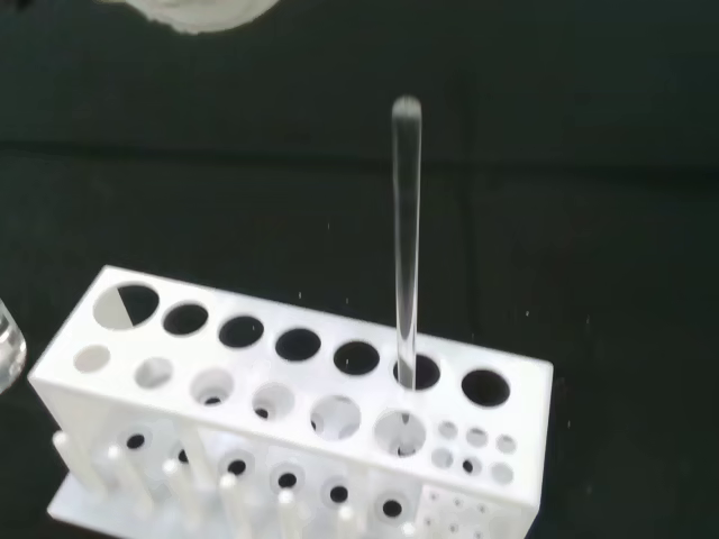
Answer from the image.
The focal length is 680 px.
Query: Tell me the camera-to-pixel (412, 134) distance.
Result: Around 18.5 cm
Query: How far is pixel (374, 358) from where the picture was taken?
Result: Around 33.4 cm
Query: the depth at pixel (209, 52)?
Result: Around 64.5 cm
